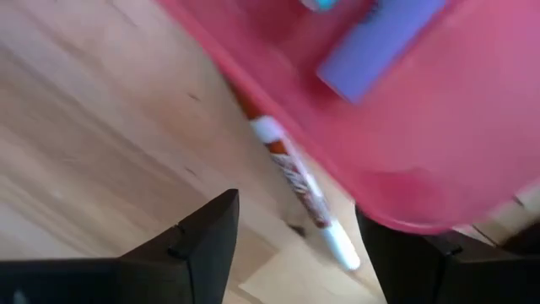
The scene depth at the purple marker at column 374, row 42 is 3.3 inches.
For a straight-on approach to the purple marker at column 374, row 42, shift the end effector 0.8 inches right and 2.3 inches up.
